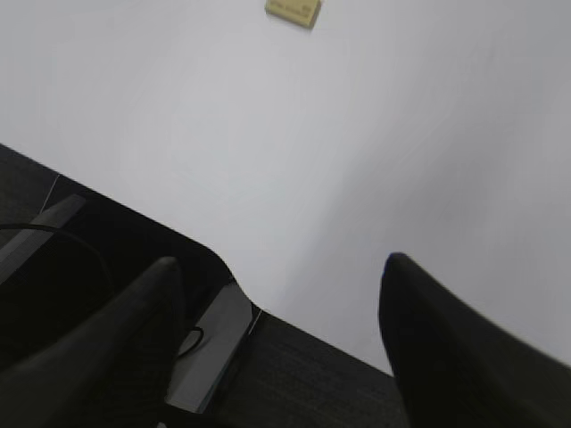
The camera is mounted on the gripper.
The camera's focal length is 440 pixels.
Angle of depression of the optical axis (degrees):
80
